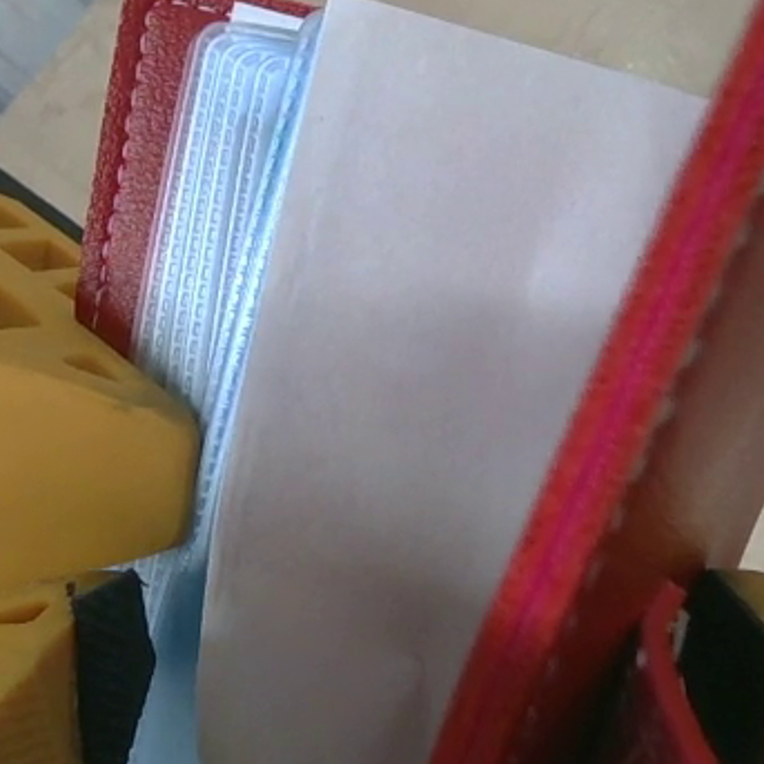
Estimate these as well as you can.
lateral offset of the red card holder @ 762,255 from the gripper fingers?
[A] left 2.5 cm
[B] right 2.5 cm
[B]
